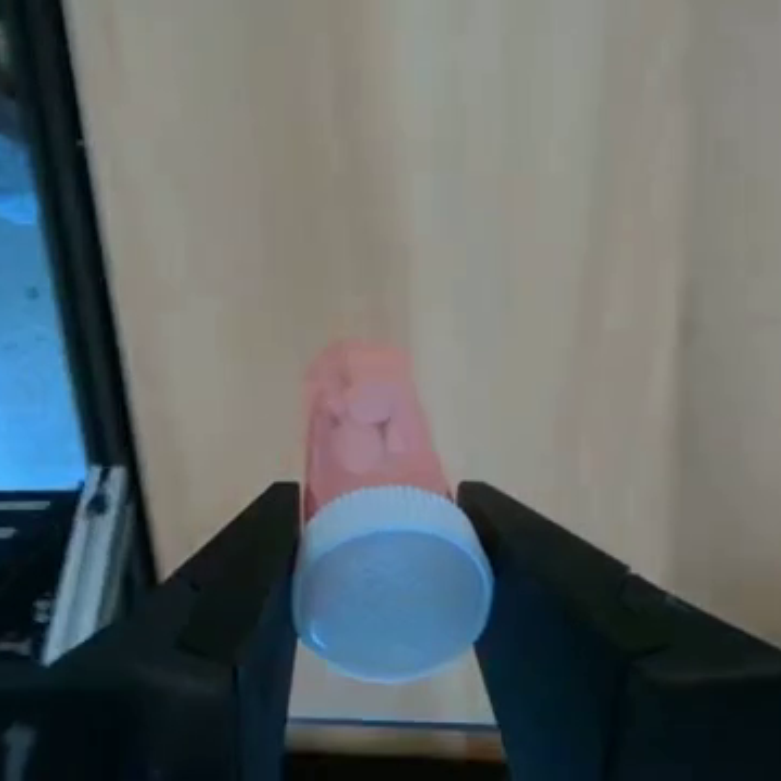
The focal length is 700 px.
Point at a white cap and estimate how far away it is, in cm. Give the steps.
Position in the image: (393, 573)
Opposite edges: (392, 487), (392, 682)
Apparent size = 682 − 487 = 195 px
Real size ≈ 2.4 cm
Depth = focal length × real size ÷ apparent size = 700 × 2.4 ÷ 195 = 8.6 cm
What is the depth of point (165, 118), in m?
0.234
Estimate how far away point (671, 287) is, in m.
0.220
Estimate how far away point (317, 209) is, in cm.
23.2
